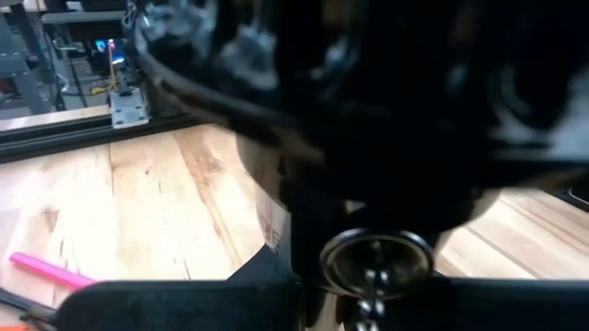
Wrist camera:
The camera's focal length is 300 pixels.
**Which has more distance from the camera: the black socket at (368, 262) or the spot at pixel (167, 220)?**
The spot at pixel (167, 220).

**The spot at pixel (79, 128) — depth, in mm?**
425 mm.

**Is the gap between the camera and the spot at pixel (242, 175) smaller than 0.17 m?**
No.

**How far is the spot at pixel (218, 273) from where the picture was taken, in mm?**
243 mm.

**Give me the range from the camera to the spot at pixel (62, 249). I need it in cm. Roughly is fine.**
26 cm.

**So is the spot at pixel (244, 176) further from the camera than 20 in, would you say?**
No.

